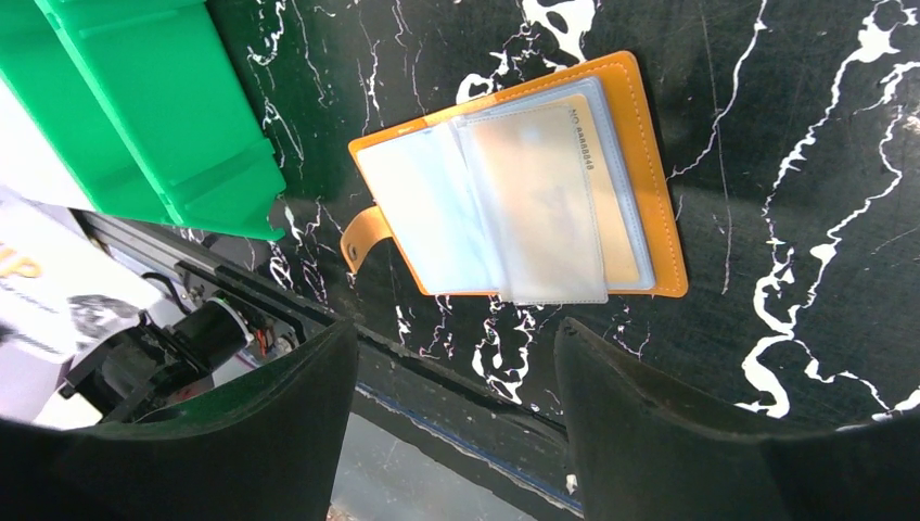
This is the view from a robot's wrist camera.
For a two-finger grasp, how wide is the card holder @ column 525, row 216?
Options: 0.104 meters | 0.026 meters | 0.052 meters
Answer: 0.104 meters
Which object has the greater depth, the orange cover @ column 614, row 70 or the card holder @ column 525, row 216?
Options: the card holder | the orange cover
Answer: the card holder
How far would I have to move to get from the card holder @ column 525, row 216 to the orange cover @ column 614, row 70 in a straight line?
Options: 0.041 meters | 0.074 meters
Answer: 0.074 meters
